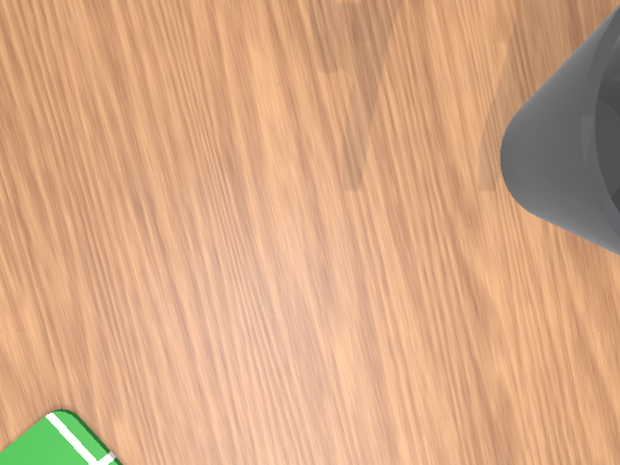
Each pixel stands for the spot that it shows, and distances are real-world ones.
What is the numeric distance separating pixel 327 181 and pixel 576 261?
108 mm

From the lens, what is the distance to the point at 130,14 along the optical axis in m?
0.213

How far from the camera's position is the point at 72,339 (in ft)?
0.738

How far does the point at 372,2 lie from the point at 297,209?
86mm

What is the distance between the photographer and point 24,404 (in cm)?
22.9

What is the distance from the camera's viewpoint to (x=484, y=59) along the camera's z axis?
0.202 metres

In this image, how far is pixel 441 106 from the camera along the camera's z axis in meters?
0.205

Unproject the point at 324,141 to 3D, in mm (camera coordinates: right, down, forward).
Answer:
(6, -37, 210)

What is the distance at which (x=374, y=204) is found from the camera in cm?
21.0

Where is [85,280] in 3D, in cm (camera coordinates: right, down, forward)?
(-9.3, 2.0, 22.3)

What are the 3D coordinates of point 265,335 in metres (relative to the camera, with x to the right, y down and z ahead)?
(-0.018, 0.044, 0.218)

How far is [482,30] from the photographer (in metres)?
0.201

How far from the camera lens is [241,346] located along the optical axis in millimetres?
219

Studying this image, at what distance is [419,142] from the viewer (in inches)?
8.13
